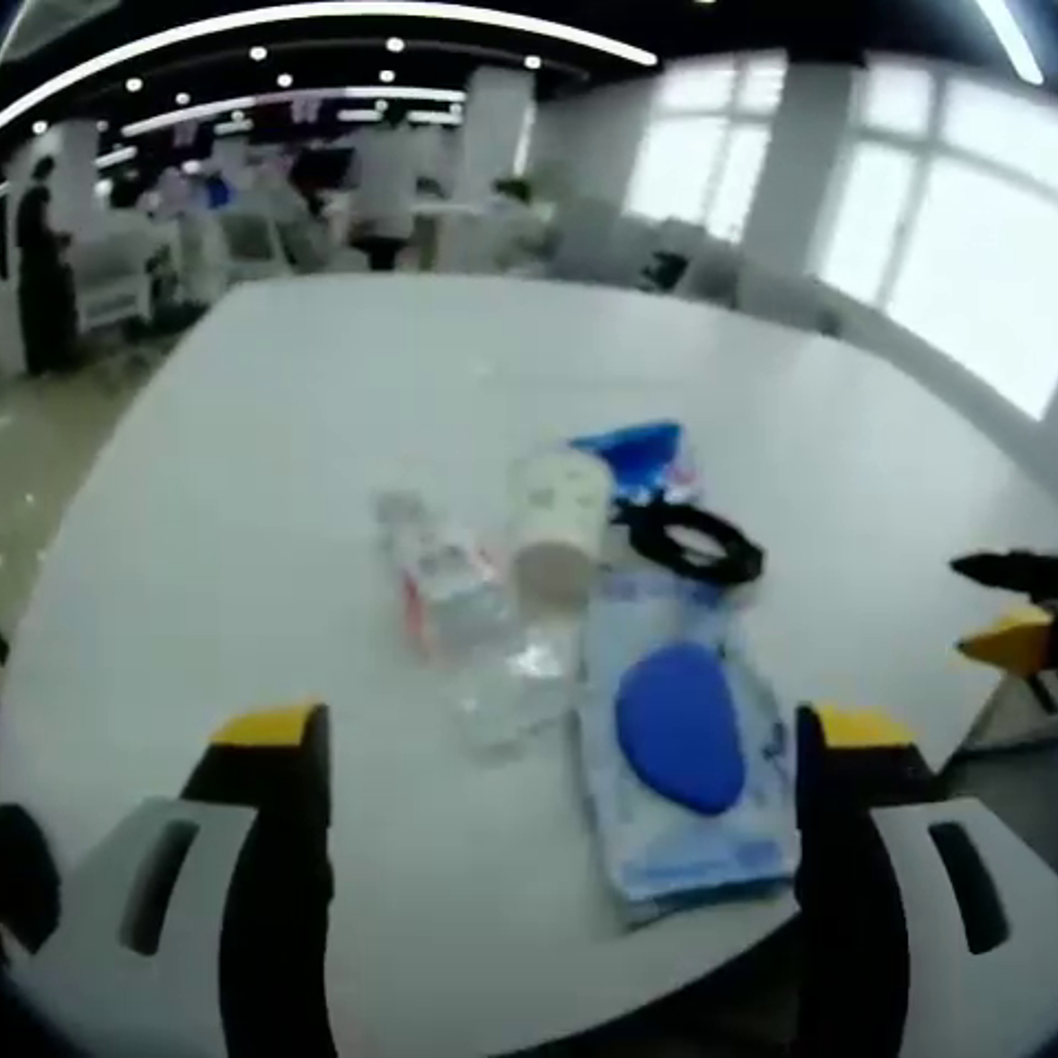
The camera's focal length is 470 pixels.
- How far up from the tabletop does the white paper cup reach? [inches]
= 2.4
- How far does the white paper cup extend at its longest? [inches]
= 4.2
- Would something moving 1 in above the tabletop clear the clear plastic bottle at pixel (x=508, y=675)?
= No.
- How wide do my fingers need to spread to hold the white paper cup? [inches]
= 2.2
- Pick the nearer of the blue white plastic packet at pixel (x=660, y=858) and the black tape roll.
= blue white plastic packet
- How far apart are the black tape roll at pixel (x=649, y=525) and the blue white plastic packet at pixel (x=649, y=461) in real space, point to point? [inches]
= 3.3
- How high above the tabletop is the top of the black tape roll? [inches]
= 1.0
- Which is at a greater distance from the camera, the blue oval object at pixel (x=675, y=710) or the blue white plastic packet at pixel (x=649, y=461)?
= blue white plastic packet
